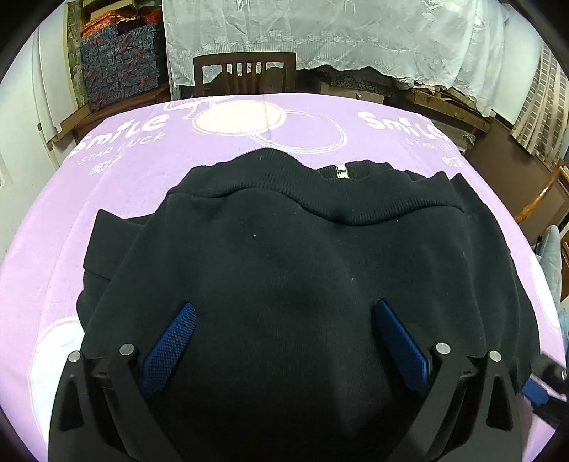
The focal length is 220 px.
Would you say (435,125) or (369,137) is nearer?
(369,137)

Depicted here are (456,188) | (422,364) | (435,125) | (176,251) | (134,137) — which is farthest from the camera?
(435,125)

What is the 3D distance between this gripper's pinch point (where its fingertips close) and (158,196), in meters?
0.162

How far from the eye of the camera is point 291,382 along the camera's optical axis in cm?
7.3

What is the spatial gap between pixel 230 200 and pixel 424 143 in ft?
1.362

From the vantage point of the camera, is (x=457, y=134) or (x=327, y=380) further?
(x=457, y=134)

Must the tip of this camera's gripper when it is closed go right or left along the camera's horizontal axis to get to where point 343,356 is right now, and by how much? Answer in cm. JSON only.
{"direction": "right", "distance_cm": 2.5}

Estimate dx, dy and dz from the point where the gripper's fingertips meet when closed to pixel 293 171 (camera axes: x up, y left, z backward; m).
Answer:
(0.078, -0.005, -0.001)

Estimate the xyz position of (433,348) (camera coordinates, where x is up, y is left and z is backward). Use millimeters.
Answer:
(-40, -56, -60)

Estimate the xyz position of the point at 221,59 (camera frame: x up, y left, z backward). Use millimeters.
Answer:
(585, 205, -496)

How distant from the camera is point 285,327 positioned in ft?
0.290

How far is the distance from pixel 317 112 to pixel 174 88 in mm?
877

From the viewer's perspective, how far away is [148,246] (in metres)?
0.109

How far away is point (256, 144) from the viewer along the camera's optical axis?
257 mm

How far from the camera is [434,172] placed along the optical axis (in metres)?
0.275

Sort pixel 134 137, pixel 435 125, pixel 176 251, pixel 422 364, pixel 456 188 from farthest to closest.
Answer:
pixel 435 125 > pixel 134 137 > pixel 456 188 > pixel 176 251 > pixel 422 364

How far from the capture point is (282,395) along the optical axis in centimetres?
7.0

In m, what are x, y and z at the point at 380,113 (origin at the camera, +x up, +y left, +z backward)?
(0.282, -0.209, -0.387)

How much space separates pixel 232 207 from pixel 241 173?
2.5cm

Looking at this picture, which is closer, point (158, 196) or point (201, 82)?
point (158, 196)

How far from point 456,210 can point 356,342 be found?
121 mm

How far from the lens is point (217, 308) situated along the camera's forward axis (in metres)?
0.094

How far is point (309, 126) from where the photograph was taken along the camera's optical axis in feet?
1.001

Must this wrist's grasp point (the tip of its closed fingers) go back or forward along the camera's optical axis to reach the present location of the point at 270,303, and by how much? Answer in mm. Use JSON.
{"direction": "back", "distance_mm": 36}

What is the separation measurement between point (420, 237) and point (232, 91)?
837 mm

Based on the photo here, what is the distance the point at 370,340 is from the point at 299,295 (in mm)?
40

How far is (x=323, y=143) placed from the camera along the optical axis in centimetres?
27.6
